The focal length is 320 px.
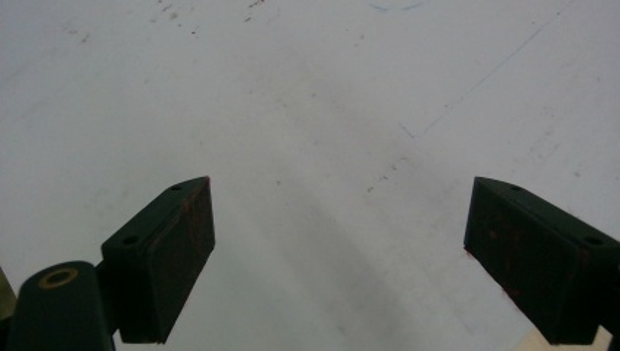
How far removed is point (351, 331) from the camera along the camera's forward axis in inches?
8.35

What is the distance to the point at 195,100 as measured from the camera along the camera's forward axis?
0.869 ft

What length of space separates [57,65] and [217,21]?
0.492 feet

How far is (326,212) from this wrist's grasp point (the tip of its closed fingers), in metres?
0.122

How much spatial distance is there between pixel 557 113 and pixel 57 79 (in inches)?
16.32

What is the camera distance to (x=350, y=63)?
26.1 cm

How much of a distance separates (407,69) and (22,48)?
34.5 centimetres

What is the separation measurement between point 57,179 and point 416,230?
28.5cm

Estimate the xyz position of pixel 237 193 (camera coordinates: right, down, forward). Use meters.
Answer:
(-0.055, 0.014, 0.242)

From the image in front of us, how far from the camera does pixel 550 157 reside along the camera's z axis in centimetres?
22.9

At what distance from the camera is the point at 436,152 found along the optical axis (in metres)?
0.237

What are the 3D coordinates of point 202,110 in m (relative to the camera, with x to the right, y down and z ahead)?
(-0.088, -0.053, 0.262)

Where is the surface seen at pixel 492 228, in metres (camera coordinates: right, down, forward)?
(0.050, 0.015, 0.086)

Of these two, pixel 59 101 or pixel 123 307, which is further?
pixel 59 101

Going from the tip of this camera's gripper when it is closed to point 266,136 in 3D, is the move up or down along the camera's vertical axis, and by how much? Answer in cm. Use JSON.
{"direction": "up", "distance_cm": 3.7}

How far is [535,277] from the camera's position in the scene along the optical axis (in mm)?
71

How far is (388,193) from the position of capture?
0.762 ft

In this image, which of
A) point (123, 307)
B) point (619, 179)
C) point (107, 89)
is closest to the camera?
point (123, 307)

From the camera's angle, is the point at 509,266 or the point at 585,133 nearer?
the point at 509,266

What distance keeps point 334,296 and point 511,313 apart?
11.6 centimetres

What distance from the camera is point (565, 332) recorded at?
0.218 ft

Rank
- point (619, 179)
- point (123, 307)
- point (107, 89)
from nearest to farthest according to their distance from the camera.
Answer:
point (123, 307) < point (619, 179) < point (107, 89)

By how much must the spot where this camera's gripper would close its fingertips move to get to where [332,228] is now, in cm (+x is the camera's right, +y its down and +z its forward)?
(0.8, 3.2, 11.7)

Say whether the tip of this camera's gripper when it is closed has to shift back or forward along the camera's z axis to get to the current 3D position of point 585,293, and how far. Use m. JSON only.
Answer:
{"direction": "back", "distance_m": 0.049}

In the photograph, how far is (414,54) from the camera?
25.7 centimetres

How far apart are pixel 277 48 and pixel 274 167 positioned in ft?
0.341
